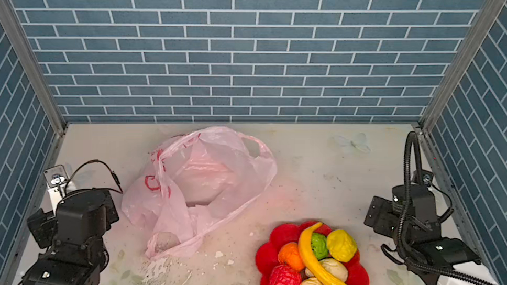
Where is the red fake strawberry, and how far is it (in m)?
(284, 279), 0.833 m
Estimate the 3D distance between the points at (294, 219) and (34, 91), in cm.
82.9
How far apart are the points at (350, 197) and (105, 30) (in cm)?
79.7
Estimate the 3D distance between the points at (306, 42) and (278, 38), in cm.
7.6
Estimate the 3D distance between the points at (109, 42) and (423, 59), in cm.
87.5
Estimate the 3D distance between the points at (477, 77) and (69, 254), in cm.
106.8
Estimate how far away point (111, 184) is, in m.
1.087
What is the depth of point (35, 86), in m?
1.125
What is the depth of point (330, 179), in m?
1.104
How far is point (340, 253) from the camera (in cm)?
87.2
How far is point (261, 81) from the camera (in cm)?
114.6
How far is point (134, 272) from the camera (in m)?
0.921
